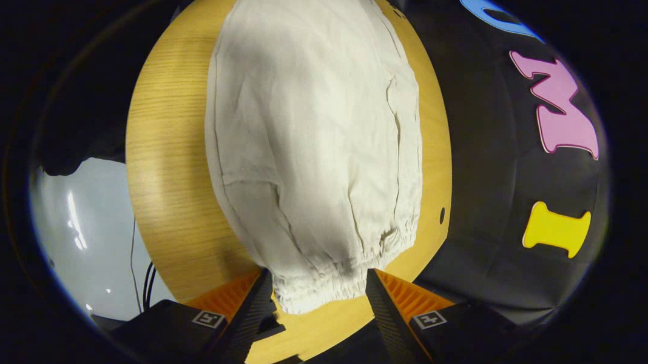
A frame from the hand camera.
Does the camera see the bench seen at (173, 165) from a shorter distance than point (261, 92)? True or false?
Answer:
true
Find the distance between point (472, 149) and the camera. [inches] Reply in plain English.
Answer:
The depth of point (472, 149) is 17.4 inches.
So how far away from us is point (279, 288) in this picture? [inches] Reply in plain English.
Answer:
The z-distance from the camera to point (279, 288) is 5.1 inches.
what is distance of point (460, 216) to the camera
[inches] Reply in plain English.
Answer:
From where the picture was taken, point (460, 216) is about 20.9 inches away.
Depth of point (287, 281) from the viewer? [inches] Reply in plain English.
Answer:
Point (287, 281) lies at roughly 5.2 inches from the camera.
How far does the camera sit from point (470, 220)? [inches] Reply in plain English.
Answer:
Relative to the camera, point (470, 220) sits at a depth of 19.8 inches.
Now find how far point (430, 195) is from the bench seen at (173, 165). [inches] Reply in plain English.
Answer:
The segment joining the bench seen at (173, 165) and point (430, 195) has a length of 16.1 inches.
